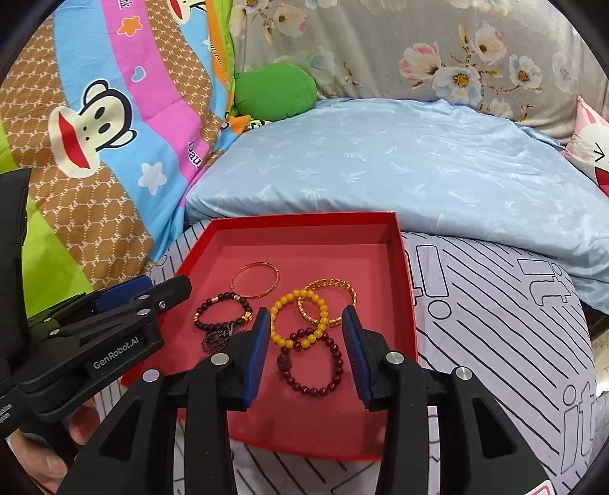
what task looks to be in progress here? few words picking up bracelets with a gripper
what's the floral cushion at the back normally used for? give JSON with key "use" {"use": "resting your head or leaning on"}
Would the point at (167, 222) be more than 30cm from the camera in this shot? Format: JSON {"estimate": true}
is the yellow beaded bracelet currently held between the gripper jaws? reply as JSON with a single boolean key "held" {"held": false}
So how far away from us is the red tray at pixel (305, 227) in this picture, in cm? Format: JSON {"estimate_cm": 28.7}
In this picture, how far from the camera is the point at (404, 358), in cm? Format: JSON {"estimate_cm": 7.3}
